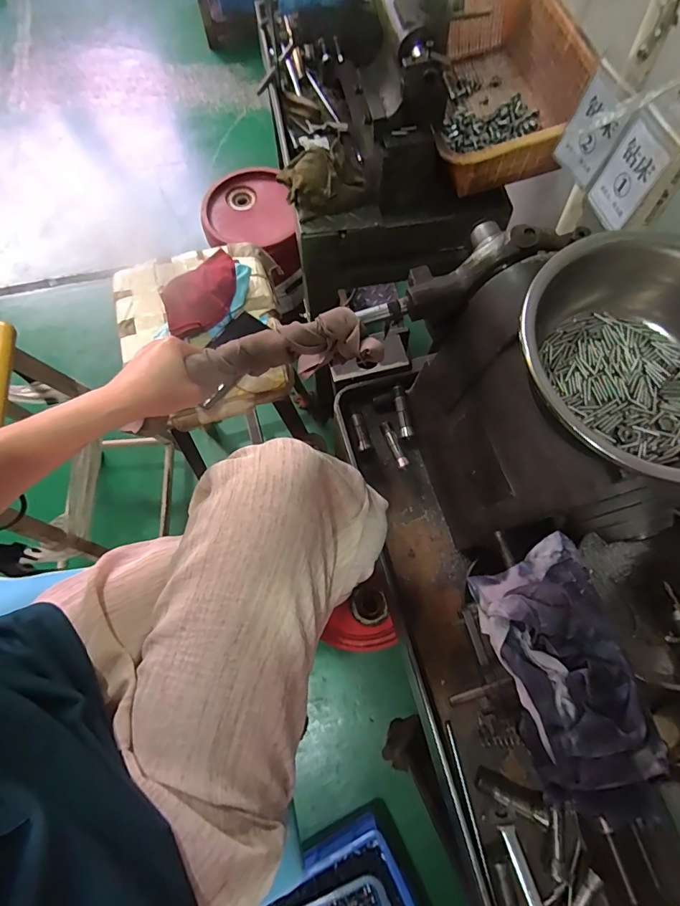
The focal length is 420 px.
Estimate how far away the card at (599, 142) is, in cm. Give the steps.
Endpoints: (620, 79), (571, 175)
Physical size ~ 11.6 cm
Size in the image = sqrt((620 - 571)**2 + (175 - 79)**2) = 108 px
Depth = focal length * physical size / size in the image = 420 * 11.6 / 108 = 45.1 cm
